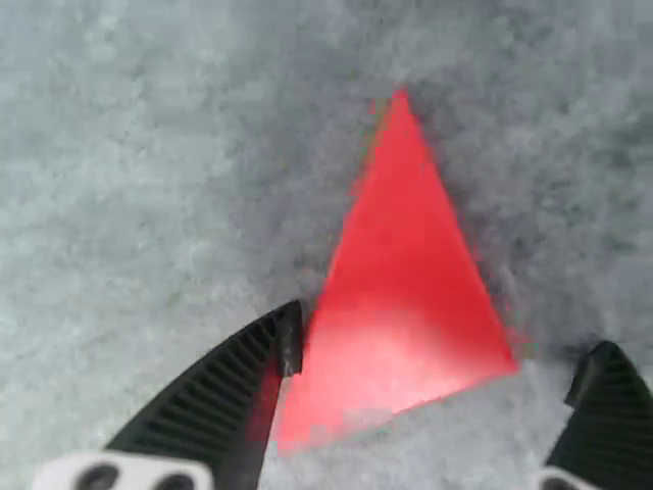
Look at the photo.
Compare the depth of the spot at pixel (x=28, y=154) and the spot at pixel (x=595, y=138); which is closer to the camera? The spot at pixel (x=595, y=138)
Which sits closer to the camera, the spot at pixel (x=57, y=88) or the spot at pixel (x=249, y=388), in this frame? The spot at pixel (x=249, y=388)
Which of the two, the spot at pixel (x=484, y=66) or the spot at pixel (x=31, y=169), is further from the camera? The spot at pixel (x=31, y=169)
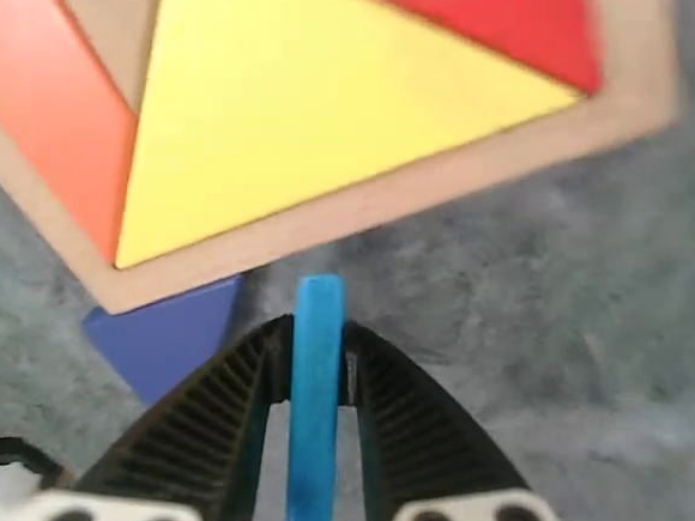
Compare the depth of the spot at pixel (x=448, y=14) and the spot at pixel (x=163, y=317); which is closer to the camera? The spot at pixel (x=448, y=14)
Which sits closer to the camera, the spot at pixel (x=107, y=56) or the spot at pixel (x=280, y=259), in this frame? The spot at pixel (x=107, y=56)
